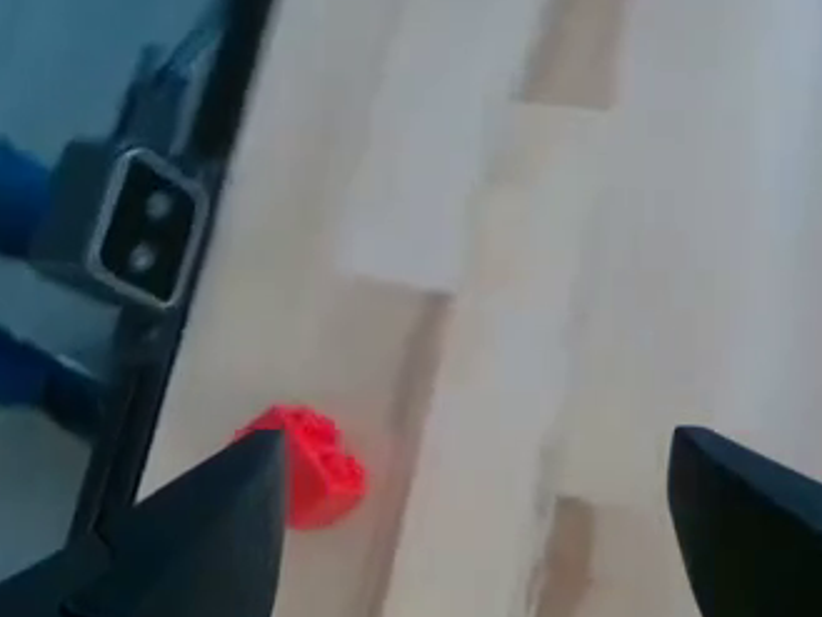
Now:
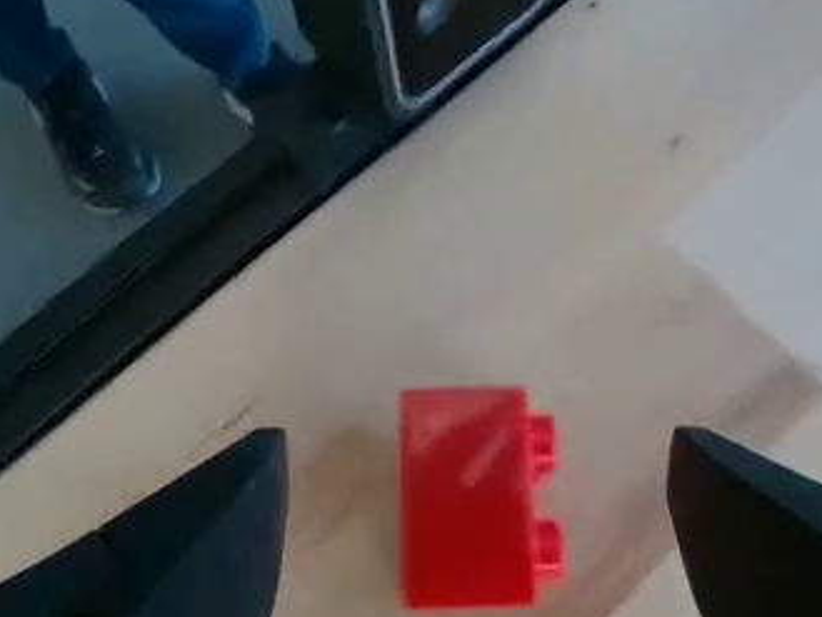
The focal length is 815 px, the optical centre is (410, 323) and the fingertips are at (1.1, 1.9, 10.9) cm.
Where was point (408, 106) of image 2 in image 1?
[171, 305]
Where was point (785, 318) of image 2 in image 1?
[414, 274]
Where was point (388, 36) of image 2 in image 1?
[126, 286]
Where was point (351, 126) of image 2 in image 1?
[159, 329]
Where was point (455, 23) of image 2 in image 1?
[161, 256]
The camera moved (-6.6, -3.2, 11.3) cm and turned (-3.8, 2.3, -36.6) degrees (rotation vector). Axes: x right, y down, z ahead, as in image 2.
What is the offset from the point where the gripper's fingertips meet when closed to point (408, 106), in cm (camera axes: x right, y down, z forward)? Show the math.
Match in image 1: (171, 305)
Lens distortion: small
With the camera's turn undone = (171, 305) rotated by (3.8, -2.3, 36.6) degrees = (211, 101)
Shift in x = 211 − 408 = -197 px
Pixels from centre = 211 − 410 = -199 px
Depth = (focal length × move right − pixels from centre × move ahead) ÷ shift = (815 × (-6.6) − (-199) × 11.3) ÷ (-197) = (-5379 − (-2248.7)) ÷ (-197) = -3130.3 ÷ (-197) = 15.9 cm
Right of the camera = (x − centre x) × depth ÷ focal length = (408 − 410) × 15.9 ÷ 815 = 0.0 cm
Down from the camera = (y − centre y) × depth ÷ focal length = (106 − 323) × 15.9 ÷ 815 = -4.2 cm
Offset = (right, down, depth) − fingertips = (0.0, -4.2, 15.9) − (1.1, 1.9, 10.9) = (-1.1, -6.1, 5.0) cm
Would closing now pinch that exact spot? no
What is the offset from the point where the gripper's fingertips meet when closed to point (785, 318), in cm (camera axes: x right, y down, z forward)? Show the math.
Match in image 1: (414, 274)
Lens distortion: small
With the camera's turn undone = (414, 274) rotated by (3.8, -2.3, 36.6) degrees = (429, 225)
Shift in x = 429 − 785 = -356 px
Pixels from centre = 429 − 410 = 19 px
Depth = (focal length × move right − pixels from centre × move ahead) ÷ shift = (815 × (-6.6) − 19 × 11.3) ÷ (-356) = (-5379 − 214.7) ÷ (-356) = -5593.7 ÷ (-356) = 15.7 cm
Right of the camera = (x − centre x) × depth ÷ focal length = (785 − 410) × 15.7 ÷ 815 = 7.2 cm
Down from the camera = (y − centre y) × depth ÷ focal length = (318 − 323) × 15.7 ÷ 815 = -0.1 cm
Offset = (right, down, depth) − fingertips = (7.2, -0.1, 15.7) − (1.1, 1.9, 10.9) = (6.1, -2.0, 4.8) cm
Would closing now pinch that exact spot? no
